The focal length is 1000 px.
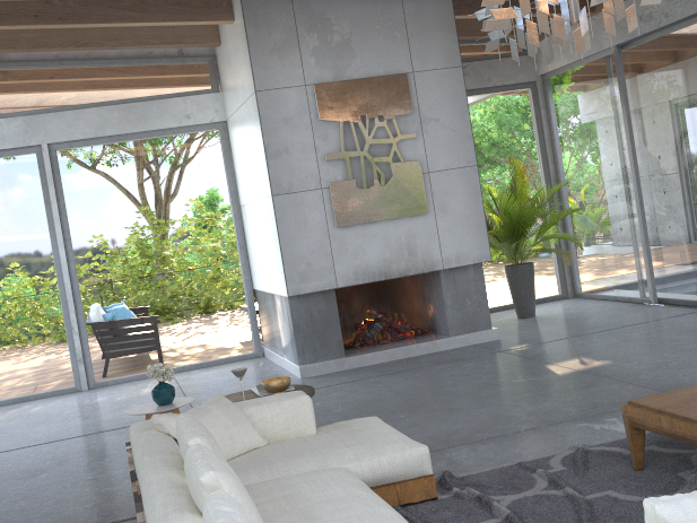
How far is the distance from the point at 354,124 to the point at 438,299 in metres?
1.94

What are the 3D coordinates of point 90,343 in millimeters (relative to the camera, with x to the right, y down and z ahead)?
(-2793, 893, 10925)

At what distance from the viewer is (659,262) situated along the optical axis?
10.4 m

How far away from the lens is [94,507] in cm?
580

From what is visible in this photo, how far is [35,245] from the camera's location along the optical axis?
10.8 m

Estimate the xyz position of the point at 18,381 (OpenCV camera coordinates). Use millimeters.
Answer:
(-3512, 1273, 10744)

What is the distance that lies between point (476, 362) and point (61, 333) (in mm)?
4722

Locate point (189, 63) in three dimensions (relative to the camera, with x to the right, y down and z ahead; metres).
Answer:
(-1.77, -2.20, 11.15)

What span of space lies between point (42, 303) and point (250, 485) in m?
6.95

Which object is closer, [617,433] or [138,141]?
[617,433]

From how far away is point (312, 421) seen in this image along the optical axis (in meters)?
5.47

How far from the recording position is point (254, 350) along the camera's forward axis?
11345mm

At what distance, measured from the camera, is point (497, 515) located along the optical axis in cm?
447

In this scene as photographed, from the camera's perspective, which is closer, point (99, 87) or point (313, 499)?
point (313, 499)

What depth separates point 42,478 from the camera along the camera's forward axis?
6808 millimetres

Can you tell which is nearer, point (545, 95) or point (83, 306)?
point (83, 306)

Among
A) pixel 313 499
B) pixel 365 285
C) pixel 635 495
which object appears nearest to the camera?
pixel 313 499

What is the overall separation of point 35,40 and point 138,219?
2161mm

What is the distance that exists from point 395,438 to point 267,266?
5290 mm

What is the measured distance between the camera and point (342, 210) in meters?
9.34

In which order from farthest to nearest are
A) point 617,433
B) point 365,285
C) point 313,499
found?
point 365,285 > point 617,433 > point 313,499

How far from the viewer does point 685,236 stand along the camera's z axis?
988 centimetres

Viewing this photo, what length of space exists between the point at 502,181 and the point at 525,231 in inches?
55.1
